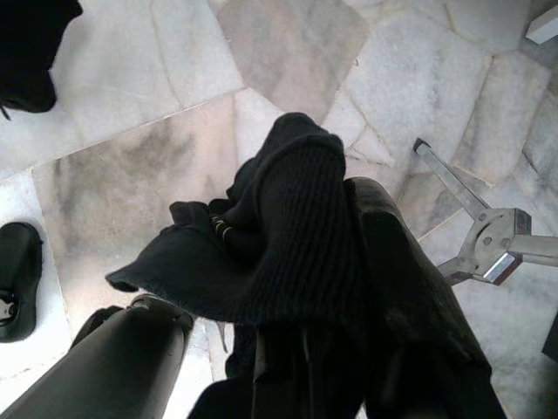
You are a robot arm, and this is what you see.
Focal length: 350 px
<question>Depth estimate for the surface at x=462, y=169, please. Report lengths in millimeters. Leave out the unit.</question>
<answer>726</answer>
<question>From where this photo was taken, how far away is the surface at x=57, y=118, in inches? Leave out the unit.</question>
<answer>23.3</answer>
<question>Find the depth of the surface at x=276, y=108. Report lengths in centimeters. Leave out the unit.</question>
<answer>64.9</answer>
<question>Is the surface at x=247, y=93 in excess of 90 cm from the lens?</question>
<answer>Nope</answer>
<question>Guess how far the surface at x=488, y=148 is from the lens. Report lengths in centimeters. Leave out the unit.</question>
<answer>73.7</answer>
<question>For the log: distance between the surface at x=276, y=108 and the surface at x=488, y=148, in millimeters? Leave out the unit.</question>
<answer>459</answer>
